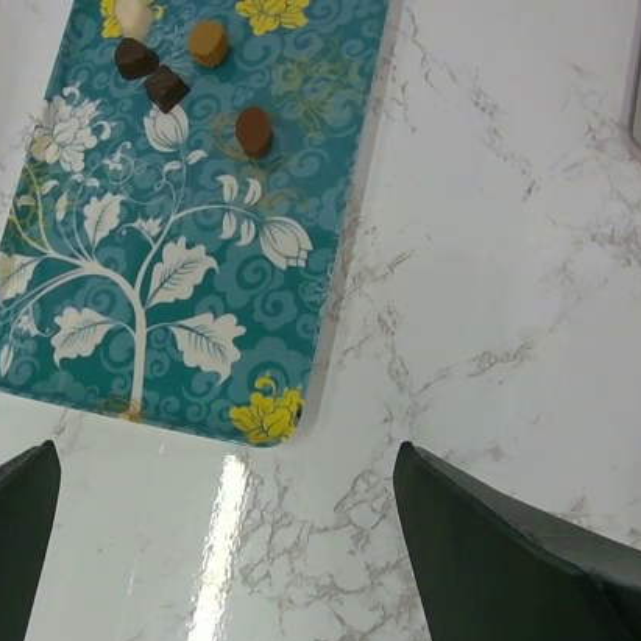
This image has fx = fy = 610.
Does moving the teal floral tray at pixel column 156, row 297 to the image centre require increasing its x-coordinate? yes
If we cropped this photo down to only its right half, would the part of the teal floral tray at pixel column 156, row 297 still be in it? no
